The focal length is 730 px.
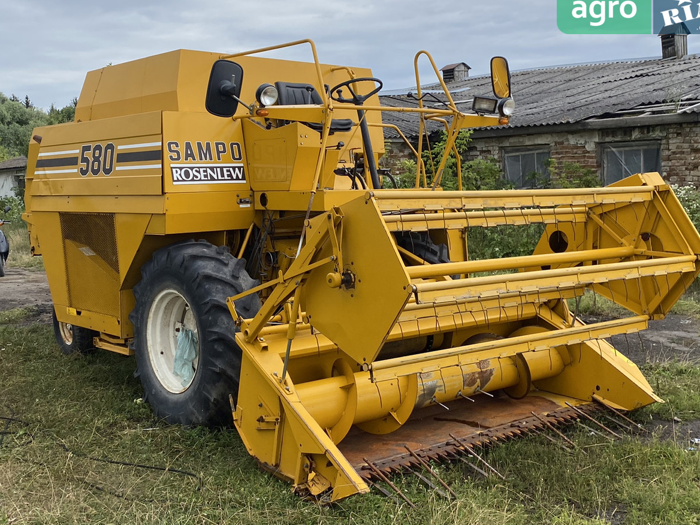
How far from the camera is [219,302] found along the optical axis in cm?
412

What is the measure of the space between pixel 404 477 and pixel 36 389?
3.03 m

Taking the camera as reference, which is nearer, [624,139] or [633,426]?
[633,426]

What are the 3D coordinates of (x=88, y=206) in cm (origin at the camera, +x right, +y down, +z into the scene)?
(-190, -41, 528)

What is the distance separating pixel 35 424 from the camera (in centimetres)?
455

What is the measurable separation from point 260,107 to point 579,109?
29.5 ft

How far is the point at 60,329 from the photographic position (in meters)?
6.48

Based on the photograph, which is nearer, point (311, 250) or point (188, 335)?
point (311, 250)

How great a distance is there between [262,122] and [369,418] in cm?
208

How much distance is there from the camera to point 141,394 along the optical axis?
17.0ft

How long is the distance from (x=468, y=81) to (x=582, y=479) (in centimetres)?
1662

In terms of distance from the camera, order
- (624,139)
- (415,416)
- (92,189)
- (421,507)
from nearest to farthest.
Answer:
(421,507), (415,416), (92,189), (624,139)

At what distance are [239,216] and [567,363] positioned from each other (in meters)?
2.34

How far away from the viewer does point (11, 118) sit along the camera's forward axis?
3993cm

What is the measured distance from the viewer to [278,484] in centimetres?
358

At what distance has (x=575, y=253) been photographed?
4010 millimetres

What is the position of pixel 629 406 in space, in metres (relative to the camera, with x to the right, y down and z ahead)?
(1.73, 0.89, 4.50)

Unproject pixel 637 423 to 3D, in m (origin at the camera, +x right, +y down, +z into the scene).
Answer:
(1.78, 1.00, 4.50)

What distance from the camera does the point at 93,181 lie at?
521 cm

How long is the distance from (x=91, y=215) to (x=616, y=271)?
3.66 m

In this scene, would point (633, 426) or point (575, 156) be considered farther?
point (575, 156)

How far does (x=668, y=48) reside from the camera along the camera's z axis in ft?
49.4

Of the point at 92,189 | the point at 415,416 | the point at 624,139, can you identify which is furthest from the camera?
the point at 624,139
